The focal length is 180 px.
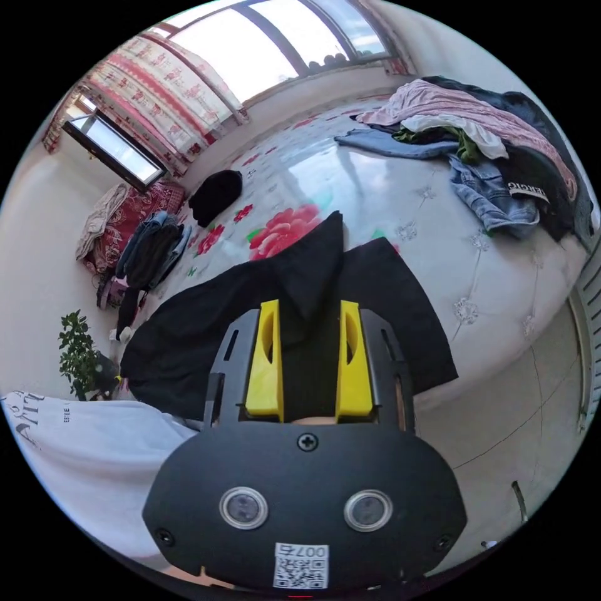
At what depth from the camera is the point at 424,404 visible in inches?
6.69

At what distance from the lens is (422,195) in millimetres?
279

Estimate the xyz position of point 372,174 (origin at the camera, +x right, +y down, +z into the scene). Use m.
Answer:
(0.199, -0.359, 0.373)

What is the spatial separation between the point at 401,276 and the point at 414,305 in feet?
0.170

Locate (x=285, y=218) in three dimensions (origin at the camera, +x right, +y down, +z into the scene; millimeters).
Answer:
(-34, -240, 444)

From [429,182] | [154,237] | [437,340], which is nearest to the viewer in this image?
[437,340]

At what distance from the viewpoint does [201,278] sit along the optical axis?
0.547 m

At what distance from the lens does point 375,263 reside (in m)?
0.269

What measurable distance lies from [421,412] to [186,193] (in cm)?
266.1

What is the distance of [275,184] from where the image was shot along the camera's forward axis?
590 mm

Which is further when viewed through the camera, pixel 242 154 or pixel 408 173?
pixel 242 154

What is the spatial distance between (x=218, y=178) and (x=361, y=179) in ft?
2.055

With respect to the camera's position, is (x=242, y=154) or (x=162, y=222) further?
(x=242, y=154)

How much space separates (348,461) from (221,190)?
3.051ft

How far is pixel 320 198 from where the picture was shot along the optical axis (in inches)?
16.27

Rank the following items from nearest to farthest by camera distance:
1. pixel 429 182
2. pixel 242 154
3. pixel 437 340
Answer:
pixel 437 340
pixel 429 182
pixel 242 154

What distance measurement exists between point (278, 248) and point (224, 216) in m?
0.486

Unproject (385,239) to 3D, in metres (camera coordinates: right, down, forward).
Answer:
(0.156, -0.121, 0.279)

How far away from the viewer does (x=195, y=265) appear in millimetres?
622

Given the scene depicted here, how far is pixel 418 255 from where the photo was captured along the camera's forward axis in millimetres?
242

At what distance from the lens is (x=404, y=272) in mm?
242

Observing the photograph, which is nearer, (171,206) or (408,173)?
(408,173)

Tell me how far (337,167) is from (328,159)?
4.14 inches
